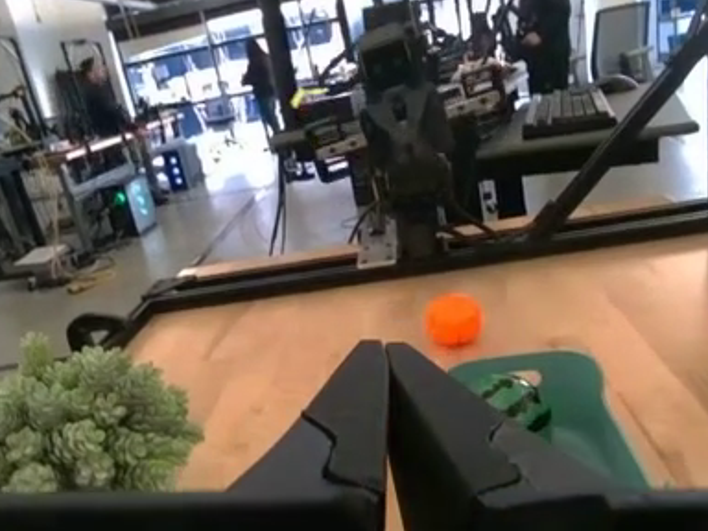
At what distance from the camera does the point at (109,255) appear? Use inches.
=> 160.6 in
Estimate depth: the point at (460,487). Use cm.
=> 6.5 cm
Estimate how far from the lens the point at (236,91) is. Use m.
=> 4.909 m
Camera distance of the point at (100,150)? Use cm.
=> 445.9 cm
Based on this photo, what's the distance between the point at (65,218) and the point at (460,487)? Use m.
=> 4.573 m
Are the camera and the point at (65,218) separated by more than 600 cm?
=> No
